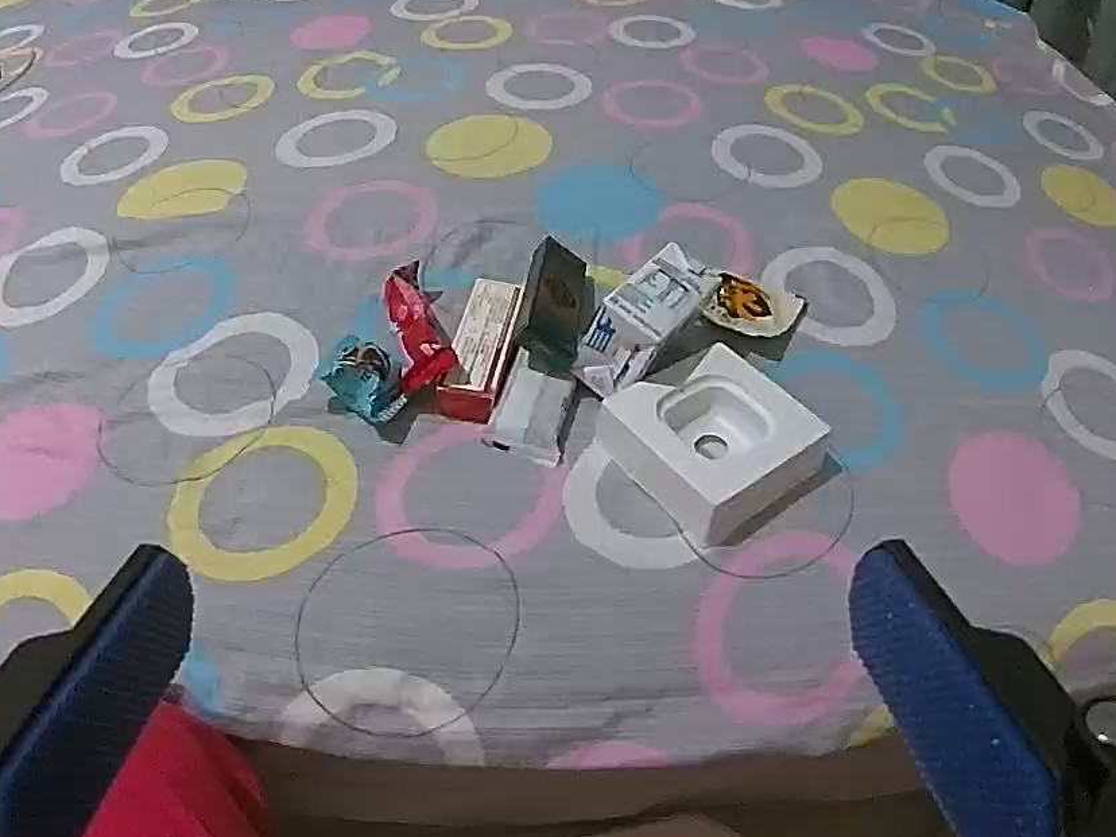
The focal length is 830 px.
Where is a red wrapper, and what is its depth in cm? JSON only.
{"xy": [417, 329], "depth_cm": 48.7}
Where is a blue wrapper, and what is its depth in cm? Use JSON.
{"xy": [363, 376], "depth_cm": 46.8}
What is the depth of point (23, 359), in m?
0.495
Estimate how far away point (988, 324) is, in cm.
55.2
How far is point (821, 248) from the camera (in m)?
0.618
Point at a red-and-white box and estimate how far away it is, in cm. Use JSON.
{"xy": [484, 352], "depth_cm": 48.7}
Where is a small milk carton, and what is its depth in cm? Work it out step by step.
Pixel: (650, 318)
Edges: (581, 383), (693, 265)
Size in pixels = sqrt((693 - 581)**2 + (383 - 265)**2) = 163 px
True size ~ 9.6 cm
Distance = focal length * true size / size in pixels = 830 * 9.6 / 163 = 48.9 cm
